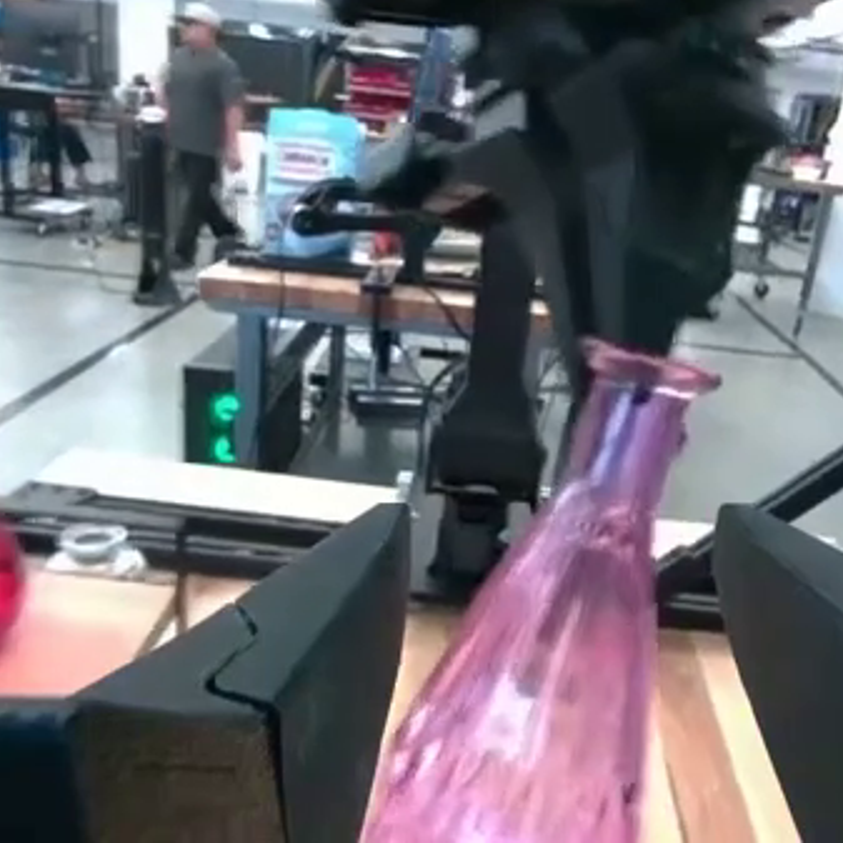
Along where the gripper points, the separation between its tips and the vase at pixel column 556, row 606 is 61 millimeters.
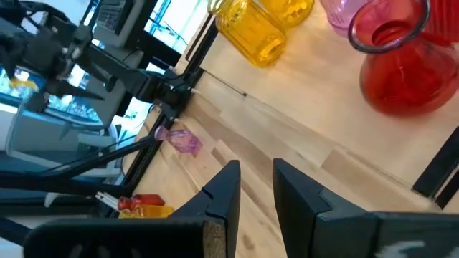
Along where the gripper points, the separation between its tips and the red vase at pixel column 398, row 64 is 66 millimeters.
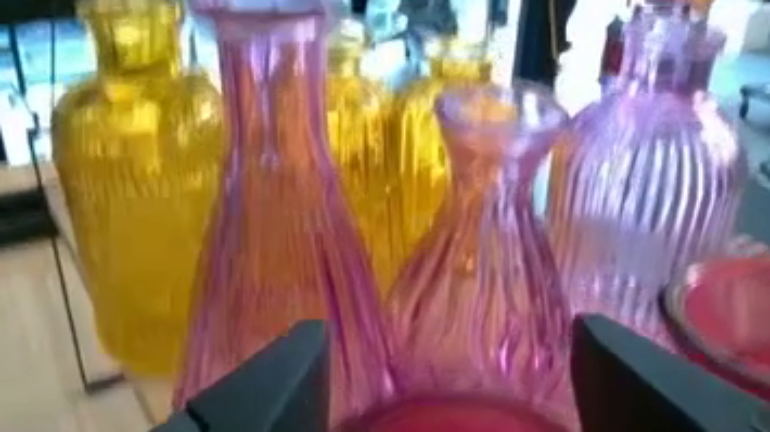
Along where the gripper points, the separation between its tips and the pink vases at pixel column 506, row 268 is 86 millimeters.
